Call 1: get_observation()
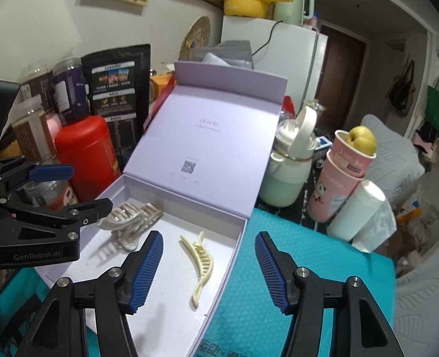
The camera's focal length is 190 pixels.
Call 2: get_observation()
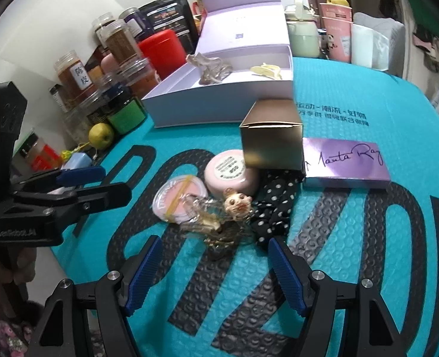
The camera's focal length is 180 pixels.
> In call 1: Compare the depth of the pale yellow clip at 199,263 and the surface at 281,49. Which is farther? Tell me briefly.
I think the surface at 281,49.
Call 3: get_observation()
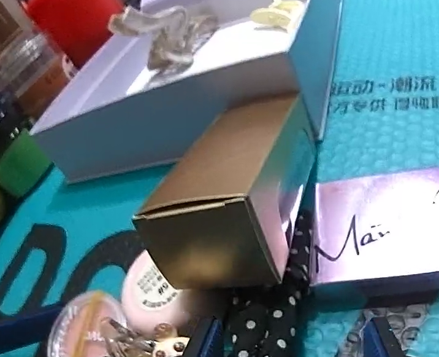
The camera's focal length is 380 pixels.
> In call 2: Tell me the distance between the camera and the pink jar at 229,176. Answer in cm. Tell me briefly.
Maybe 15.2 centimetres.
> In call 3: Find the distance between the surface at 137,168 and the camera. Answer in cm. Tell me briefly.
It's about 27.1 centimetres away.
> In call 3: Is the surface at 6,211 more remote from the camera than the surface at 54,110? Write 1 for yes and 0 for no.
1
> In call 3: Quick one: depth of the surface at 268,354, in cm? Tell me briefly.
The camera is 11.3 centimetres from the surface at 268,354.
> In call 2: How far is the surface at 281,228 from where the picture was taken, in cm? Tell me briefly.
Its depth is about 11.4 centimetres.
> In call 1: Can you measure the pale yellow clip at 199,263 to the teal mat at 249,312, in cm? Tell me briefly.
I get 9.7 centimetres.
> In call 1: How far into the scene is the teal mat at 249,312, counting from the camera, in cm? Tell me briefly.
It's about 20.2 centimetres away.
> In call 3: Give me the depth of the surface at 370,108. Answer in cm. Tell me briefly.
Around 20.4 centimetres.
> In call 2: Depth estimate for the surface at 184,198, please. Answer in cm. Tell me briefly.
I'd say 16.2 centimetres.
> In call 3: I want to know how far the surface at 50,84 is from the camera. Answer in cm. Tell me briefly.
Maybe 36.0 centimetres.
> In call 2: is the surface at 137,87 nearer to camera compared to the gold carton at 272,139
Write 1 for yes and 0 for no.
0
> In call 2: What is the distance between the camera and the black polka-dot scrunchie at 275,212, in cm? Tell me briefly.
Maybe 11.9 centimetres.
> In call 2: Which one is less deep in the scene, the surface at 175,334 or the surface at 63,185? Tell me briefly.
The surface at 175,334 is nearer.
